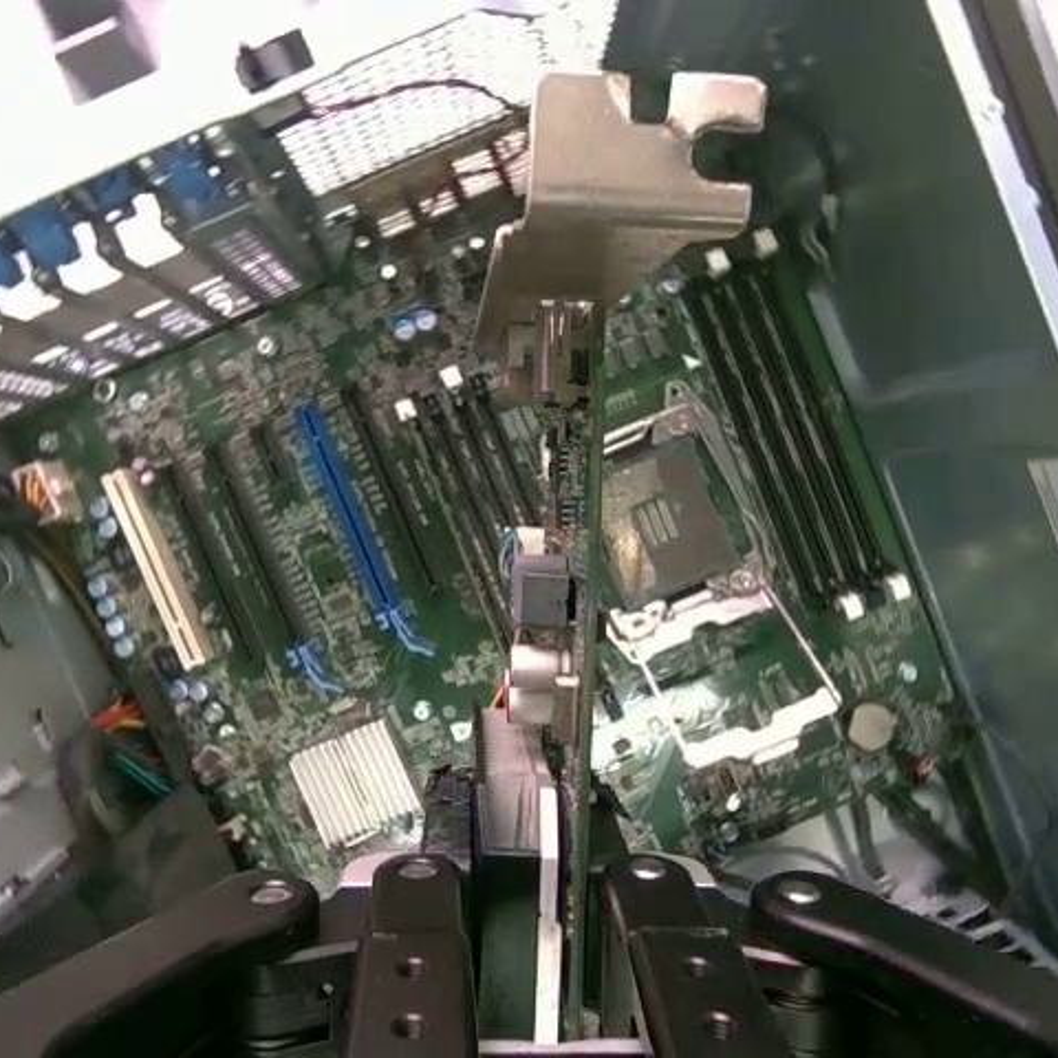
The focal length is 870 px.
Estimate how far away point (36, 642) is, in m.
0.329
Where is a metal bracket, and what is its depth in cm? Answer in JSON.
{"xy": [618, 197], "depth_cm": 9.2}
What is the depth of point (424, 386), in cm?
35.7
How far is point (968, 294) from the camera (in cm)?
24.2
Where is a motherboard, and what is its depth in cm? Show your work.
Position in the image: (309, 486)
Endpoints: (156, 679), (855, 434)
Size in the image = sqrt((855 - 156)^2 + (679 - 434)^2) = 741 px
Actual size ≈ 31.0 cm
Depth = focal length * actual size / size in the image = 870 * 31.0 / 741 = 36.4 cm
